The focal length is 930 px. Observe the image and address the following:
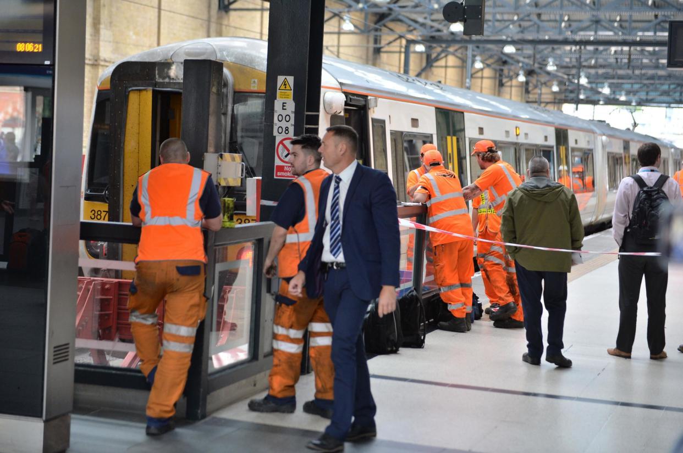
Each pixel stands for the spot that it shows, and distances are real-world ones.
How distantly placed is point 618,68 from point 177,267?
41.6m

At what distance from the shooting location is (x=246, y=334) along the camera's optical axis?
627cm

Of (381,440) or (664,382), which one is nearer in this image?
(381,440)

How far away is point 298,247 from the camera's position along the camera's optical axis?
18.9 ft

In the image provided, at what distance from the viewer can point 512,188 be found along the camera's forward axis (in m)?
9.73

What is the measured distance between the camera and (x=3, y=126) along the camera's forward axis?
16.0 ft

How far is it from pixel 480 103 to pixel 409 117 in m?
4.13

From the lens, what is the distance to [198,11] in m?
24.9

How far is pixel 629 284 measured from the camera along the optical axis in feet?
25.8

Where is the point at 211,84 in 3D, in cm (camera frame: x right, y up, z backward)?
(-91, 100, -652)

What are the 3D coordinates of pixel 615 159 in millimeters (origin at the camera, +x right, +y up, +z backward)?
(8397, 2059, -28453)

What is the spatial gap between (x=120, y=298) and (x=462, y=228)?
386cm

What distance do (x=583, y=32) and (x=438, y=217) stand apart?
1166 inches

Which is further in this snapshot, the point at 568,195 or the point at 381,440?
the point at 568,195

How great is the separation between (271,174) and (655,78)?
48.4m

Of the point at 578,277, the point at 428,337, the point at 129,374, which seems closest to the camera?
the point at 129,374

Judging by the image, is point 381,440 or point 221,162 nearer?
point 381,440

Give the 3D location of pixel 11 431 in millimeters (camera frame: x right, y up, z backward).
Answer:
(-1734, -1079, -4875)

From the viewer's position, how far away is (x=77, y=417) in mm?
5594

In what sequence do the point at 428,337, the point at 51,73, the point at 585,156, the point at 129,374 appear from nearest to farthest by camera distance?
the point at 51,73
the point at 129,374
the point at 428,337
the point at 585,156

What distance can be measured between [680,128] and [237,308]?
7728cm

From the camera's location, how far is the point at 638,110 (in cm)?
6556

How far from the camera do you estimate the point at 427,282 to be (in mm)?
9375
